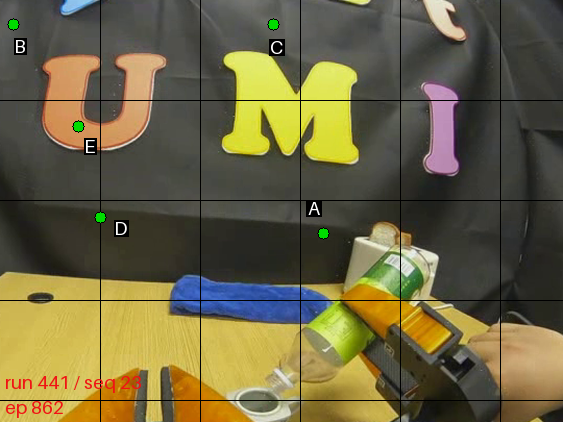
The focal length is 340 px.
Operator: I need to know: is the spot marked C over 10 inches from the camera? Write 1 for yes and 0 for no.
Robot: 1
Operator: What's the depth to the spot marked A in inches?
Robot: Depth: 32.5 inches.
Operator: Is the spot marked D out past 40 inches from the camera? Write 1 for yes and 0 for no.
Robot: 0
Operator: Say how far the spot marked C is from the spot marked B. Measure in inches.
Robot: I get 28.7 inches.
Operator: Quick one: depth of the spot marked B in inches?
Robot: The camera is 22.5 inches from the spot marked B.
